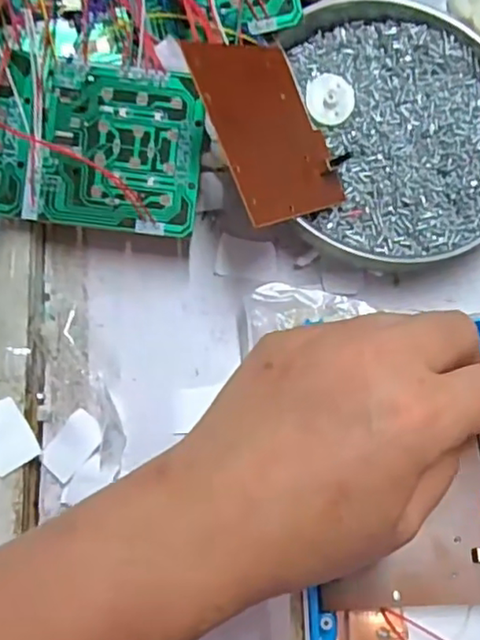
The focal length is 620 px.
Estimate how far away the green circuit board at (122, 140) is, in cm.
27.6
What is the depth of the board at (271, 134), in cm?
26.6
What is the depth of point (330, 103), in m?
0.301
